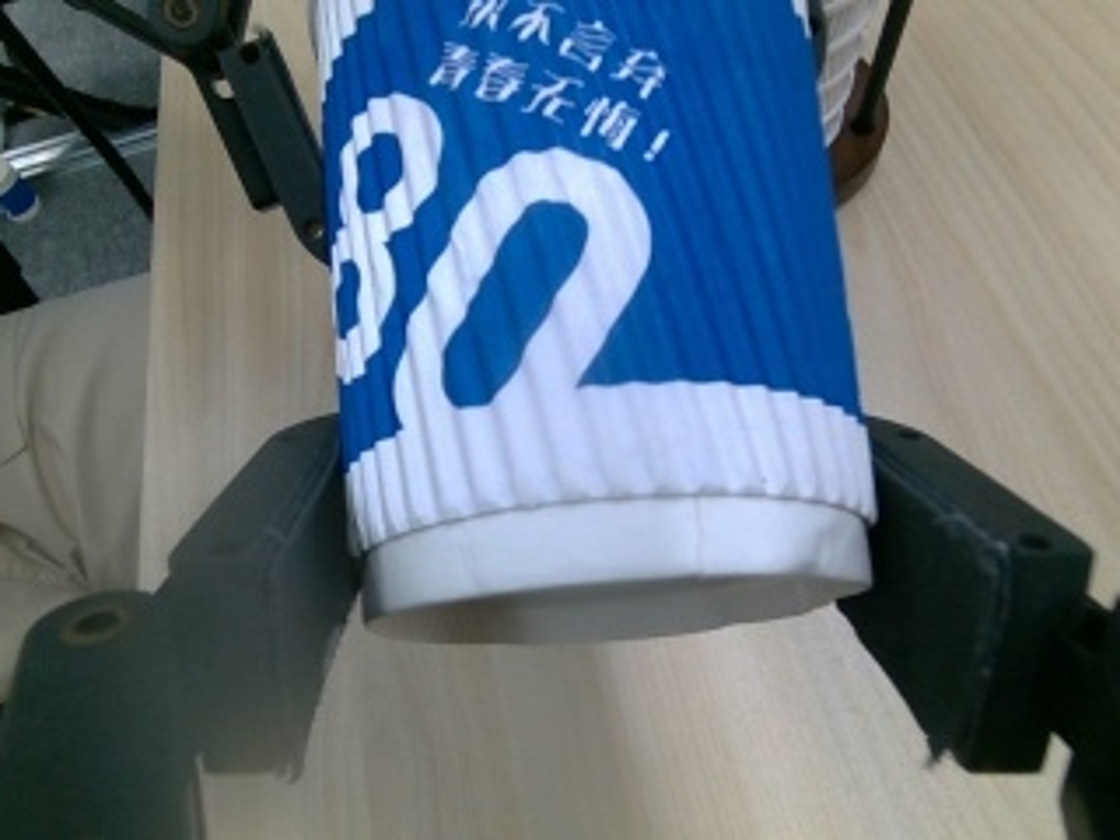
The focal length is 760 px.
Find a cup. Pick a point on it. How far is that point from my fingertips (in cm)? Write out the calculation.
Where the fingertips would meet: at (580, 463), depth ≈ 11.2 cm
Cup: at (586, 264), depth ≈ 6.5 cm
Forward = object depth − fingertip depth = 6.5 − 11.2 = -4.7 cm
Right of the fingertips ≈ -0.3 cm
Down from the fingertips ≈ -2.0 cm
Total distance = √(forward² + right² + down²) = √((-4.7)² + (-0.3)² + (-2.0)²) = 5.1 cm
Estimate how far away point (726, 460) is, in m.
0.064
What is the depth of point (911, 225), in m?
0.263
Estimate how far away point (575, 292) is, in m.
0.065
